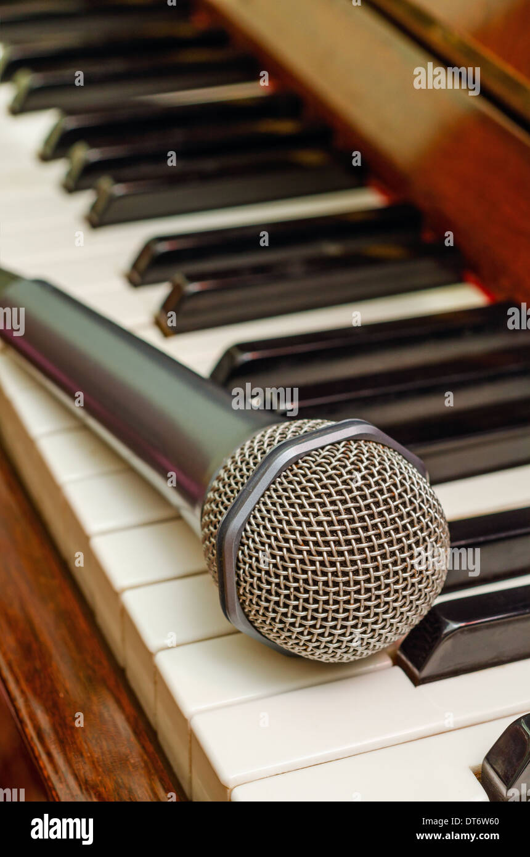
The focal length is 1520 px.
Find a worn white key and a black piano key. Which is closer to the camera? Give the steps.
Worn white key: at (391, 771), depth ≈ 30.0 cm
Black piano key: at (303, 283), depth ≈ 42.4 cm
Comparison: 30.0 < 42.4
Answer: worn white key
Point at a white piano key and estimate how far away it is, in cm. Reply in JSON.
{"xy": [310, 321], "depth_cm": 41.6}
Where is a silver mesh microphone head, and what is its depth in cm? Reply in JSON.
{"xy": [331, 545], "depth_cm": 29.9}
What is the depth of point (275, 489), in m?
0.307
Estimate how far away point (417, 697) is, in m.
0.315
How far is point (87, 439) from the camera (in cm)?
38.7
